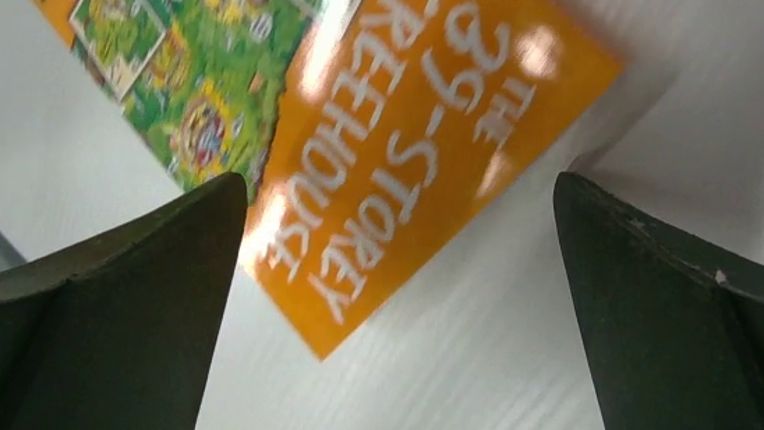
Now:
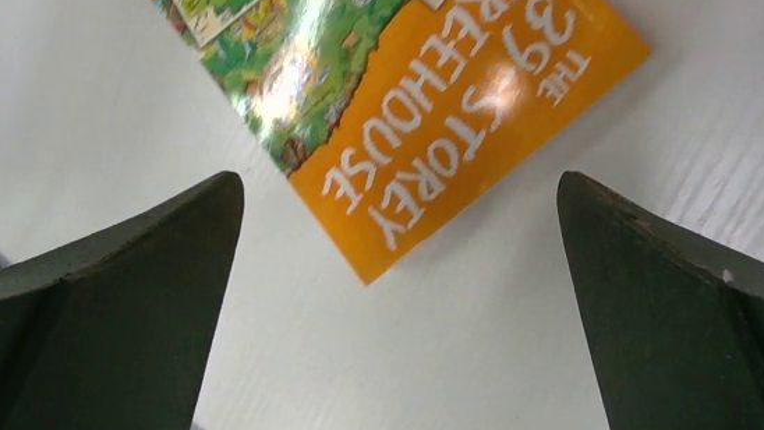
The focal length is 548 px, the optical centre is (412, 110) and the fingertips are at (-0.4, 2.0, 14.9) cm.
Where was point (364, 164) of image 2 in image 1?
[296, 226]
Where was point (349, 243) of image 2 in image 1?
[296, 314]
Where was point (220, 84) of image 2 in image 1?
[145, 140]
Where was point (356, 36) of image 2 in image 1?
[261, 78]
